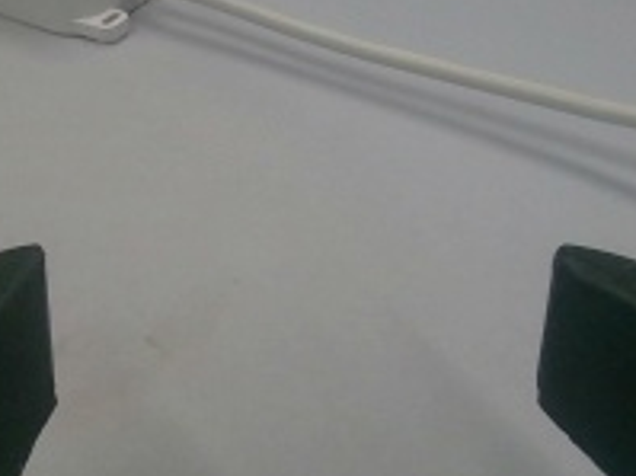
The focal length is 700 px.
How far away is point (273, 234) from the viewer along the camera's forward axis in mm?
210

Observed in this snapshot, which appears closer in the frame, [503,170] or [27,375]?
[27,375]

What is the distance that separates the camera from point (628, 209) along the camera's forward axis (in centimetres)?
24.0

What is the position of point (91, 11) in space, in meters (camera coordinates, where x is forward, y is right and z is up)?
(0.276, -0.093, 0.094)

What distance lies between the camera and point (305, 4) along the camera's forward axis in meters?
0.322

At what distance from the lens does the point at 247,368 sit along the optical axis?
0.174 metres

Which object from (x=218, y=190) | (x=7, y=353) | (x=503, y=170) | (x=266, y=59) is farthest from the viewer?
(x=266, y=59)

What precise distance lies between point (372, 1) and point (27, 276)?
0.926 ft

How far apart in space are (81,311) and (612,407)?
0.132 m

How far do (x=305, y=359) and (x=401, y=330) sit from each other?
2.8 cm

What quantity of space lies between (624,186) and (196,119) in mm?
148

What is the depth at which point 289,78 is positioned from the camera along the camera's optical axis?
0.275 m

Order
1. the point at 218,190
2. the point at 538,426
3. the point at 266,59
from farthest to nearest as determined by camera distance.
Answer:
1. the point at 266,59
2. the point at 218,190
3. the point at 538,426

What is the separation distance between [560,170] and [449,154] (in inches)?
1.49

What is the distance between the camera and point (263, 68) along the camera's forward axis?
0.278m

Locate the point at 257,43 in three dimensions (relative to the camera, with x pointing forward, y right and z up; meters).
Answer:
(0.291, -0.026, 0.082)

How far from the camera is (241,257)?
20.2 centimetres

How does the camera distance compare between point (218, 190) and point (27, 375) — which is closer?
point (27, 375)

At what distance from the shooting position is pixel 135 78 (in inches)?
10.35

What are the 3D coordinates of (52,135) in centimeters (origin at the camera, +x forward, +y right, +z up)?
(23.1, -9.2, 3.6)

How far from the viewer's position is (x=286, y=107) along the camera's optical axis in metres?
0.260

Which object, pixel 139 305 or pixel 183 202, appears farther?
pixel 183 202
